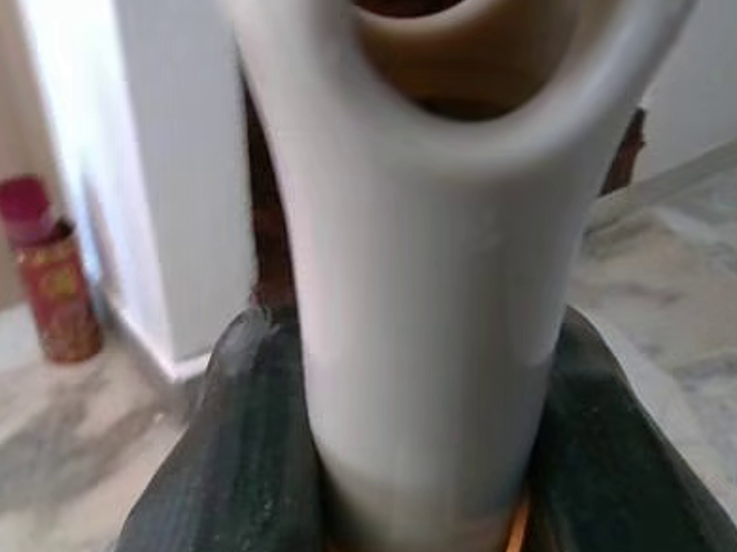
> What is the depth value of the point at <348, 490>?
6.6 cm.
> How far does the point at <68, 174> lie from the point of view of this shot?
119.0 cm.
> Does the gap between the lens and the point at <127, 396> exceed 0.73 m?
Yep.
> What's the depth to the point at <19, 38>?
112.5 cm.
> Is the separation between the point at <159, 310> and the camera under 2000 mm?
Yep.
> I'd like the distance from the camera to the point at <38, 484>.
101.8 cm.
